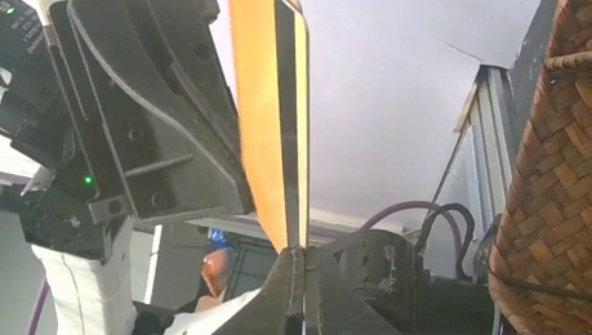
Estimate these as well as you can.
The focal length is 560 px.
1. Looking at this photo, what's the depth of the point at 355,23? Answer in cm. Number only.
62.7
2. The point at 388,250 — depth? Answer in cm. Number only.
40.5
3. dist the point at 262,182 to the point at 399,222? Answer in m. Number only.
0.628
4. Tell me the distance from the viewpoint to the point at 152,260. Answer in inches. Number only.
40.5
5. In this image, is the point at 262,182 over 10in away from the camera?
No.
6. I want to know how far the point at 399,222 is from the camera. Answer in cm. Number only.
77.4
